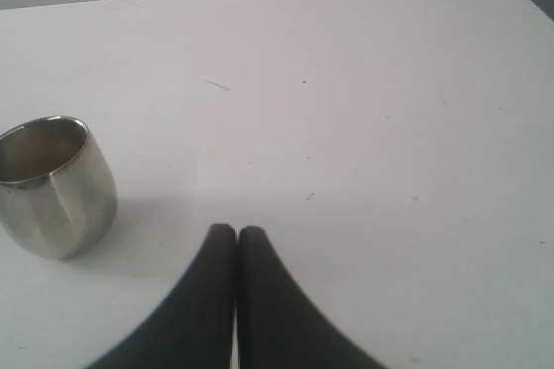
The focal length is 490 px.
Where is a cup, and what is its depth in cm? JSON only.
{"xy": [54, 197], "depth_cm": 29.5}
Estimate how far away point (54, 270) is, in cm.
33.1
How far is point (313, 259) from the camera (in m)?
0.309
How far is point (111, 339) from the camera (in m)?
0.284
